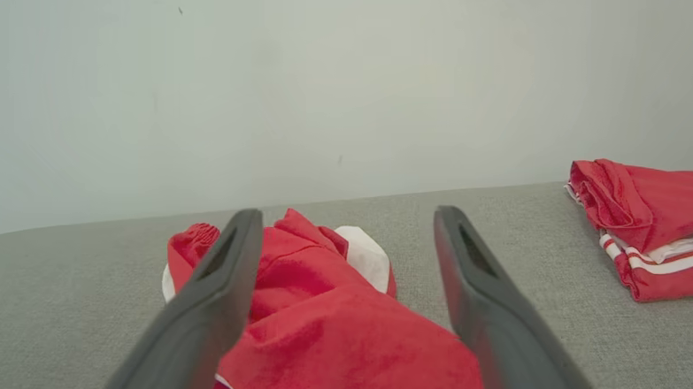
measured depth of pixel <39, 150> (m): 0.749
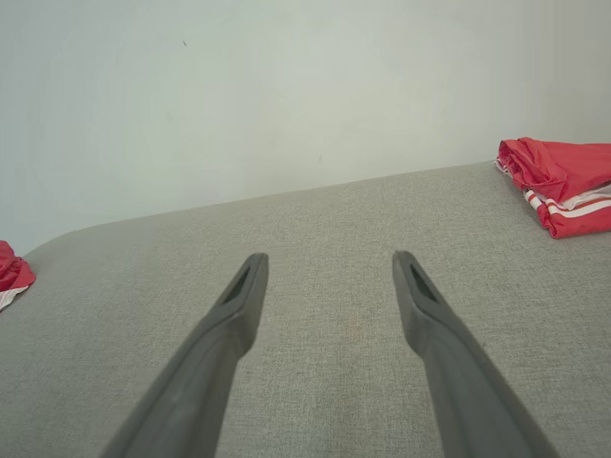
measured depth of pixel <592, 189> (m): 0.252
